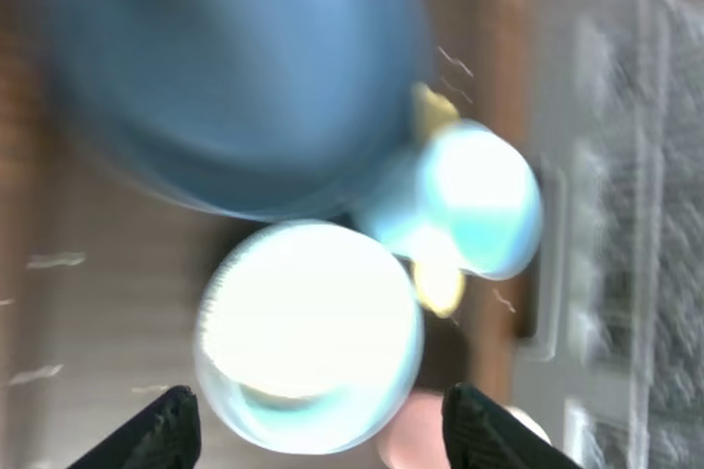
Input: Which direction, left or right, would you tug the light blue cup to get it farther from the middle of the image?
Output: Right
Input: Would lifting the light blue cup straight up in the picture leave it on the left side of the image?
Output: No
